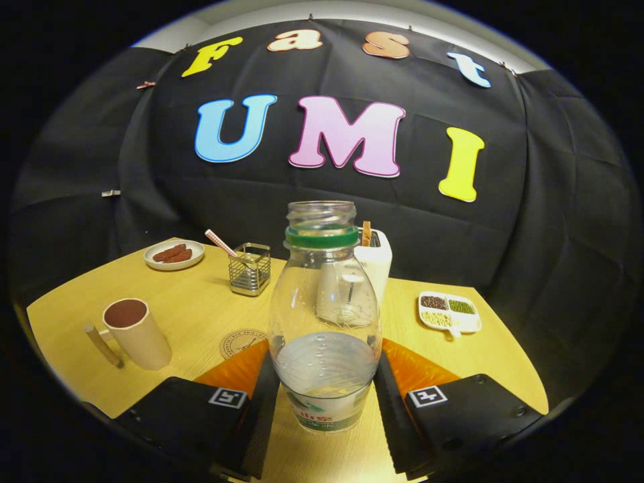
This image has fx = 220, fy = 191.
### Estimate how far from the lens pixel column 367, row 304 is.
That's 9.6 cm.

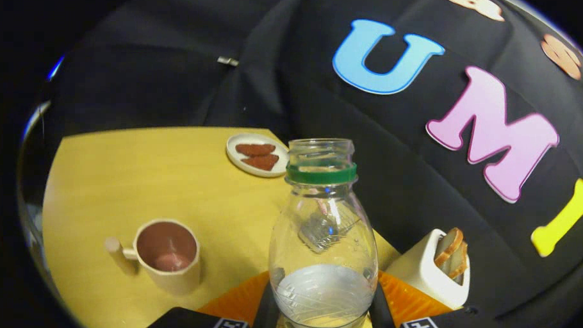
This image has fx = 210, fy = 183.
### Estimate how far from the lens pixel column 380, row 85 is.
That's 54.2 cm.

